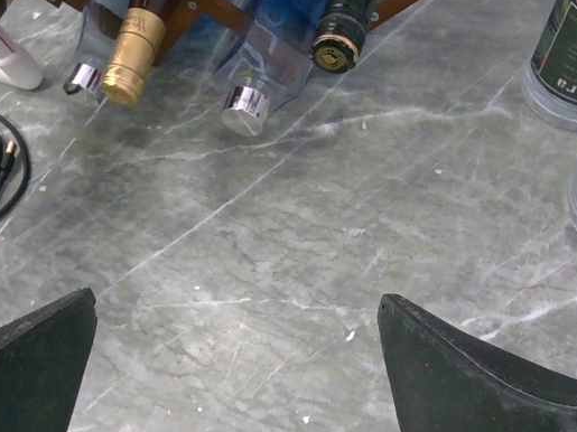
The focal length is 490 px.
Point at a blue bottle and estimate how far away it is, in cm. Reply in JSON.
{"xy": [266, 66], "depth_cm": 36.1}
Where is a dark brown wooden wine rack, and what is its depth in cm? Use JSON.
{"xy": [203, 1], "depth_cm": 40.8}
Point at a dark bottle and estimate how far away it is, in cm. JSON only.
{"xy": [120, 93], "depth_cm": 34.1}
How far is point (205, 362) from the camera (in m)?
0.376
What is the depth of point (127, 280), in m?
0.420
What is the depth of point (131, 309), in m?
0.408
